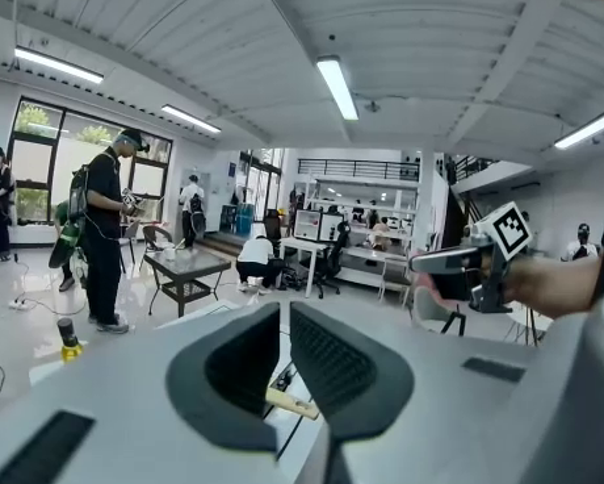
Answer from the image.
distance camera to point 208,78:
1.91 m
range to point 160,190:
3.83 m
point 191,74 or point 300,253 farther away:
point 300,253
point 378,86 range from camera:
1.90 m
